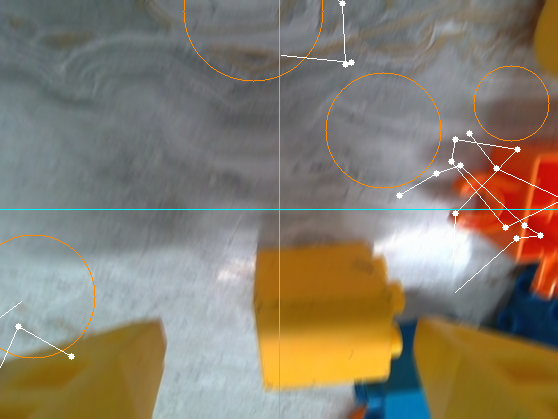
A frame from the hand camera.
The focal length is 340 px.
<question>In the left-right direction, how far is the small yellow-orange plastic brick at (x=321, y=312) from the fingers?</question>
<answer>Something like 0.9 cm to the right.</answer>
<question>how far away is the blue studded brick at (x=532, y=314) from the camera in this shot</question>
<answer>Somewhere near 11.9 cm.</answer>
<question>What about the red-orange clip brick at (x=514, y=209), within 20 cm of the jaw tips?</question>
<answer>Yes</answer>
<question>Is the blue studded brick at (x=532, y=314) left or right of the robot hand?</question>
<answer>The blue studded brick at (x=532, y=314)? right.</answer>
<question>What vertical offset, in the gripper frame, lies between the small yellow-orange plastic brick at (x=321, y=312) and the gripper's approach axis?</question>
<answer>I'd say 0.6 cm up.</answer>
